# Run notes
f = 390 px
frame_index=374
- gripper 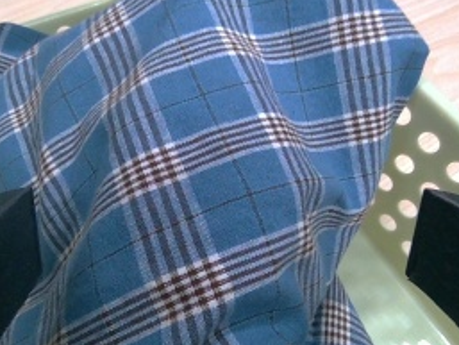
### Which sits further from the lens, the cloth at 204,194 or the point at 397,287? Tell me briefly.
The point at 397,287.

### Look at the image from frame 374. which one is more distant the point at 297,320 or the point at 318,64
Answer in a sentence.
My answer is the point at 318,64.

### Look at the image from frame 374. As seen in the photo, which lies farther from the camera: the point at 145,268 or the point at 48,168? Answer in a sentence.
The point at 48,168 is further.

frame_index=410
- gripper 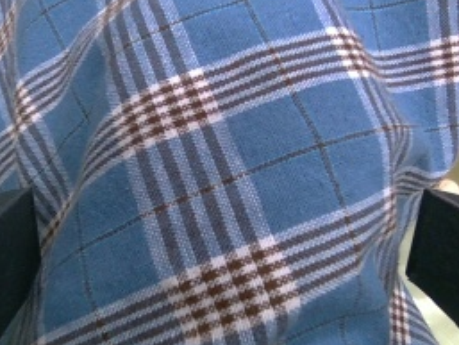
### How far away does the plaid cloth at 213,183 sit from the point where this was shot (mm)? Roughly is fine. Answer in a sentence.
It's roughly 65 mm from the lens.

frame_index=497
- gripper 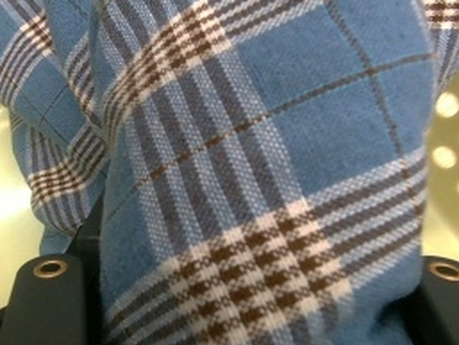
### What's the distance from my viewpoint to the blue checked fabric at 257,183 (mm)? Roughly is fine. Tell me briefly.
56 mm.

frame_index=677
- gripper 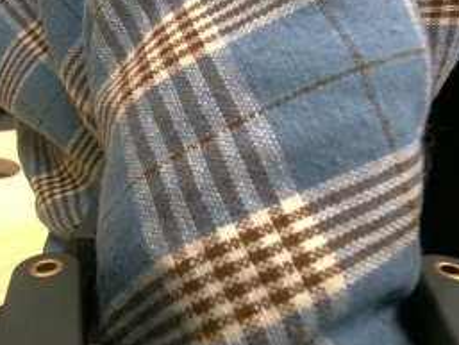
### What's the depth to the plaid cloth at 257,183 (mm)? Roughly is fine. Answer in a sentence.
It's roughly 56 mm from the lens.

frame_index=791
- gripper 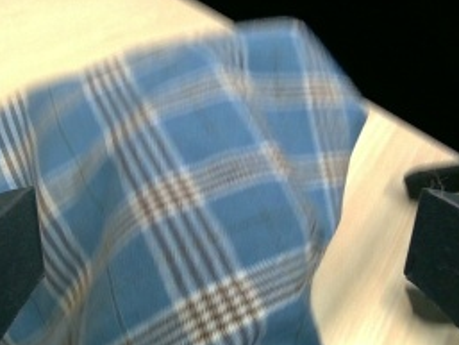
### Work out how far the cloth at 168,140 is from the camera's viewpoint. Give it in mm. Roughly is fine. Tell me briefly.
Close to 113 mm.

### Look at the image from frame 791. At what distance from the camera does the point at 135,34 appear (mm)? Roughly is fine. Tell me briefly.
Roughly 343 mm.

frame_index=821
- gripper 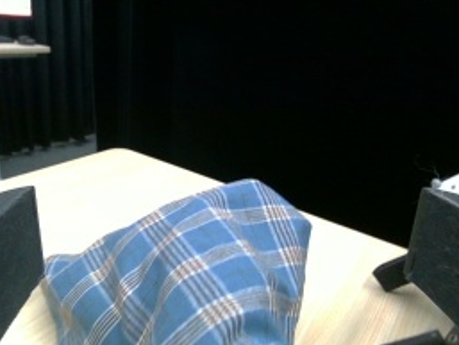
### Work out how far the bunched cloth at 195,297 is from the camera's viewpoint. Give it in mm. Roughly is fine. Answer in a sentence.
It's roughly 186 mm from the lens.

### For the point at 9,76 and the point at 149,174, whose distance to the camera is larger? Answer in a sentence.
I think the point at 9,76.

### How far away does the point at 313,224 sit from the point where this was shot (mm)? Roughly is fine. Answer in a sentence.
Its depth is about 473 mm.

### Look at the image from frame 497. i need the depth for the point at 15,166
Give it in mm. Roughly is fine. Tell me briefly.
About 150 mm from the camera.

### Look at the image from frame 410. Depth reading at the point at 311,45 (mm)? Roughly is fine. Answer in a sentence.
It's about 74 mm away.

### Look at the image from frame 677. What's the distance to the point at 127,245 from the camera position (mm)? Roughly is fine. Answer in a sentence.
It's about 61 mm away.

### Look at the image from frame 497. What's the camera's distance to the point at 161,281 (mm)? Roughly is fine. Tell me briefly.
59 mm, roughly.

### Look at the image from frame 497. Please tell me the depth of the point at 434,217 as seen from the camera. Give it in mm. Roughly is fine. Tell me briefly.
About 171 mm from the camera.

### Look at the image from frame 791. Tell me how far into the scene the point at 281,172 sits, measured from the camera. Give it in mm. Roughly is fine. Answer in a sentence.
I'd estimate 118 mm.

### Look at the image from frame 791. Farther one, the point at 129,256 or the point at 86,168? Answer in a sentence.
The point at 86,168 is more distant.

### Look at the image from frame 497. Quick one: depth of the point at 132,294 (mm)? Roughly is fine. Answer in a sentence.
That's 62 mm.

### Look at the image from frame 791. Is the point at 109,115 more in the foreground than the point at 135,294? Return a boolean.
false

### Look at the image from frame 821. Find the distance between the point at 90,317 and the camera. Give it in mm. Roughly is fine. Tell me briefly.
225 mm or so.

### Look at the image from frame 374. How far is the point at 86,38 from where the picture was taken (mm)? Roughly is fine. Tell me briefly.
Maybe 133 mm.

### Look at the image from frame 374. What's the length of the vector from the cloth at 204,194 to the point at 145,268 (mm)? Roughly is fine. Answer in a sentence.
It comes to 24 mm.

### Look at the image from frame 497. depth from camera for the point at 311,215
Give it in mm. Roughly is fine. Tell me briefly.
56 mm, roughly.

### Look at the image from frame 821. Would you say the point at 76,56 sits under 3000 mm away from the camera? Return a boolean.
true

